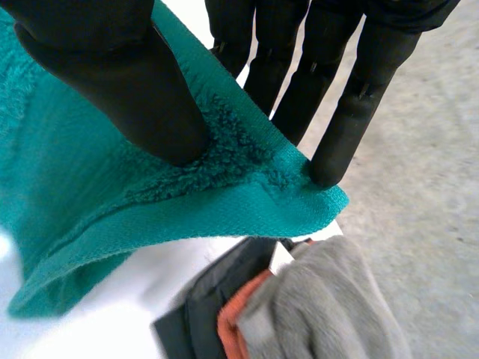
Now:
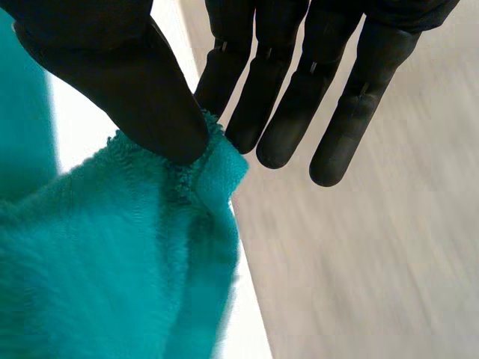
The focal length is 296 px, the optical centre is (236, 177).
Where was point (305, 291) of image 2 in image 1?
[355, 181]
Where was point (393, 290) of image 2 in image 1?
[442, 162]
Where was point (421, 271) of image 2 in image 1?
[472, 136]
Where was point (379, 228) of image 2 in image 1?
[419, 103]
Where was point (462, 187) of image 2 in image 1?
out of view
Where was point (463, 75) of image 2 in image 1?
out of view
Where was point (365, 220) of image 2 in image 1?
[402, 99]
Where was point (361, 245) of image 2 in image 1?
[402, 126]
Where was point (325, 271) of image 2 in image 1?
[370, 159]
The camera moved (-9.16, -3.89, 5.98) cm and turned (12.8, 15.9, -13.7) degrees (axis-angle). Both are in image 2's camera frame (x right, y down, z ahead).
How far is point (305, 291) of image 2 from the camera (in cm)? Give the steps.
Same point in image 1: (355, 181)
Lens distortion: small
Without the rotation = (355, 181) rotated by (-12.8, -15.9, 13.7) degrees = (258, 264)
Disparity in x = 258 - 305 = -47 px
Pixels from centre = 258 - 236 = 22 px
Depth = (focal length * move right - pixels from centre * move ahead) / disparity = (296 * (-9.16) - 22 * 5.98) / (-47) = (-2711.36 - 131.56) / (-47) = -2842.92 / (-47) = 60.5 cm
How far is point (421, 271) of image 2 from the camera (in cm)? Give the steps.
Same point in image 1: (472, 136)
Lens distortion: small
Without the rotation = (472, 136) rotated by (-12.8, -15.9, 13.7) degrees = (357, 244)
Disparity in x = 357 - 421 = -64 px
Pixels from centre = 357 - 236 = 121 px
Depth = (focal length * move right - pixels from centre * move ahead) / disparity = (296 * (-9.16) - 121 * 5.98) / (-64) = (-2711.36 - 723.58) / (-64) = -3434.94 / (-64) = 53.7 cm
